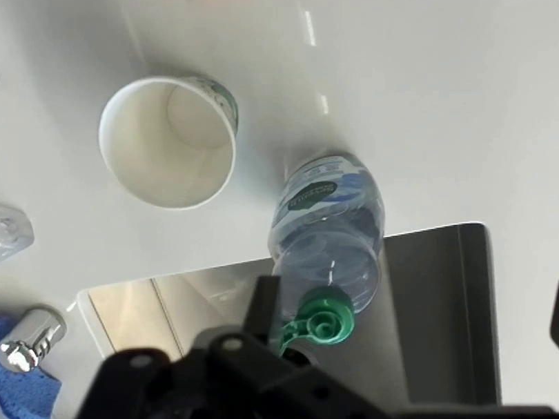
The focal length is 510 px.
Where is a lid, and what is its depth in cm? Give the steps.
Location: (321, 324)
Endpoints: (309, 291), (319, 344)
Apparent size = sqrt((319 - 309)^2 + (344 - 291)^2) = 54 px
Physical size ≈ 2.7 cm
Distance = focal length * physical size / apparent size = 510 * 2.7 / 54 = 25.5 cm
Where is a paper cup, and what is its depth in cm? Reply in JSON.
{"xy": [168, 122], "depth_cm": 42.3}
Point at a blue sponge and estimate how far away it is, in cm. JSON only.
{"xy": [23, 391], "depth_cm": 50.1}
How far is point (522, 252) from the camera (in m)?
0.48
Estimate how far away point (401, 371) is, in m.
0.76
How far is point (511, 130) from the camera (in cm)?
43.2
